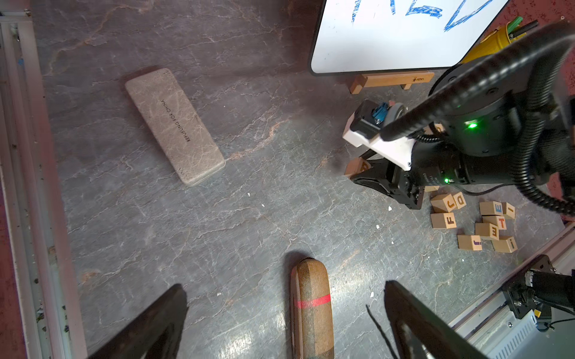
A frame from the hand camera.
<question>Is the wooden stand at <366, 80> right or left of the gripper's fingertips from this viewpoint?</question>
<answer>right</answer>
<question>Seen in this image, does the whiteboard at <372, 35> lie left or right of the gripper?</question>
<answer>right</answer>
